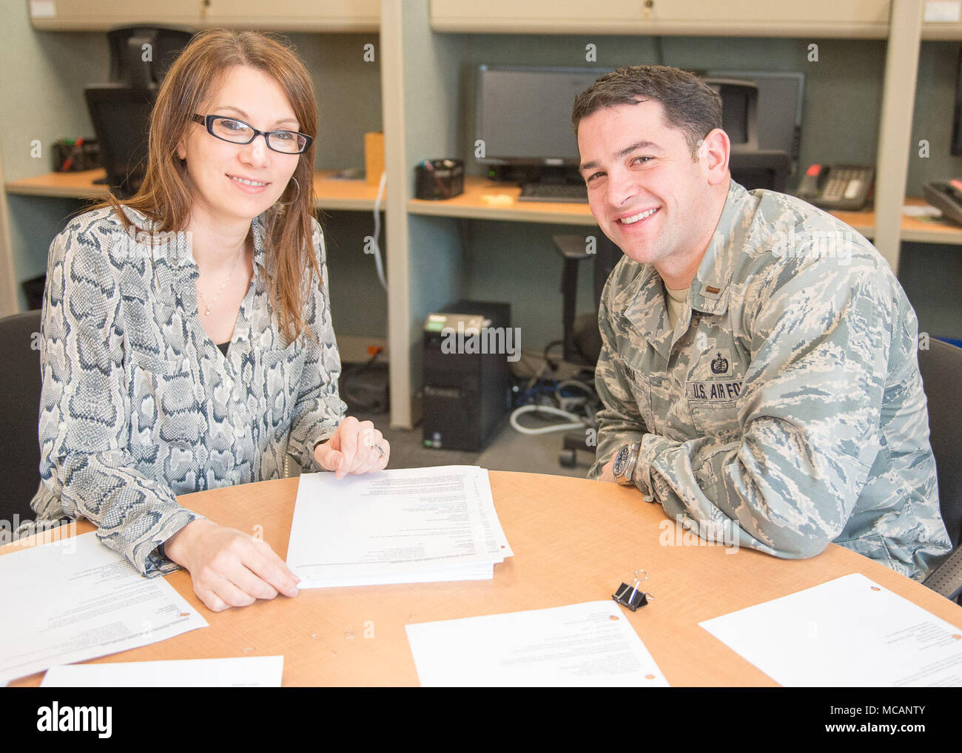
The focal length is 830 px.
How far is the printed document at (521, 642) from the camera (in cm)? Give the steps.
Edge pixels: (409, 642), (644, 644)
Real size ≈ 24.1 cm
Size in pixels = sqrt((644 - 409)^2 + (644 - 642)^2) = 235 px
Distance = focal length * real size / size in pixels = 830 * 24.1 / 235 = 85.1 cm
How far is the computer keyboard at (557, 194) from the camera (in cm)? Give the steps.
Edge pixels: (520, 192), (587, 194)
Real size ≈ 23.7 cm
Size in pixels = sqrt((587 - 520)^2 + (194 - 192)^2) = 67 px
Distance = focal length * real size / size in pixels = 830 * 23.7 / 67 = 293.6 cm
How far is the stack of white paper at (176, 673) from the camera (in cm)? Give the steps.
Edge pixels: (48, 671), (282, 671)
Real size ≈ 23.0 cm
Size in pixels = 282 - 48 = 234 px
Distance = focal length * real size / size in pixels = 830 * 23.0 / 234 = 81.6 cm
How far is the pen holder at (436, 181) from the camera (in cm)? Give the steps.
Edge pixels: (414, 179), (464, 179)
Real size ≈ 17.3 cm
Size in pixels = 464 - 414 = 50 px
Distance = focal length * real size / size in pixels = 830 * 17.3 / 50 = 287.2 cm
